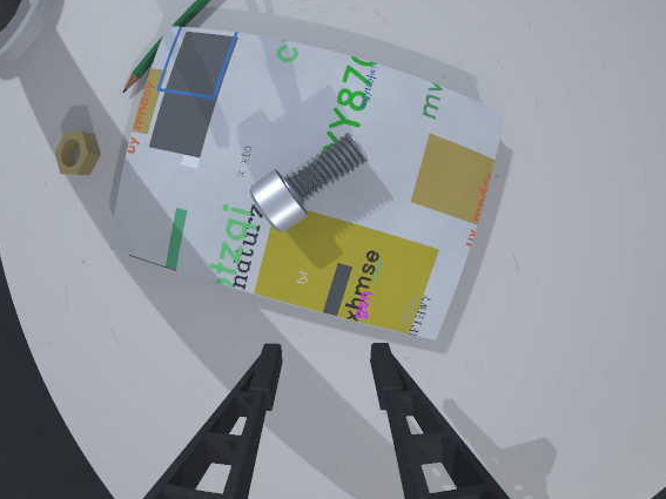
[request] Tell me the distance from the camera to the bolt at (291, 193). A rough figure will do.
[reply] 13 cm
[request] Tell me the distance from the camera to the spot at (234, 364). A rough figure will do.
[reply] 19 cm
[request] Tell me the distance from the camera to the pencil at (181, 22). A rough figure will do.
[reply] 14 cm
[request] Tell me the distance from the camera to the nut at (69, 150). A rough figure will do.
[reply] 15 cm
